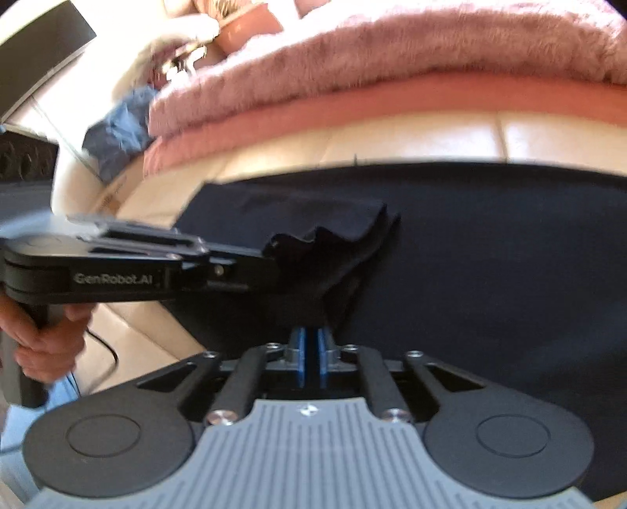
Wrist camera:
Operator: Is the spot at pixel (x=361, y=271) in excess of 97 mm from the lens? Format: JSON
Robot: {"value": true}
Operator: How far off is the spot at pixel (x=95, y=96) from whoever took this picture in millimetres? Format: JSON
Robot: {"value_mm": 1158}
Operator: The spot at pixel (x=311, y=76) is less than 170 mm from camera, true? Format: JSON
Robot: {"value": false}
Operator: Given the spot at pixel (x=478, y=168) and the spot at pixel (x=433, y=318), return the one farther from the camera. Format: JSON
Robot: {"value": "spot at pixel (x=478, y=168)"}
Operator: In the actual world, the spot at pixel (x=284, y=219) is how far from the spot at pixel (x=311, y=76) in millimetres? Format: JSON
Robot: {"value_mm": 280}
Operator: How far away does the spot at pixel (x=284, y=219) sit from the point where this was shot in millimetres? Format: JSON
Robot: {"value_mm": 257}
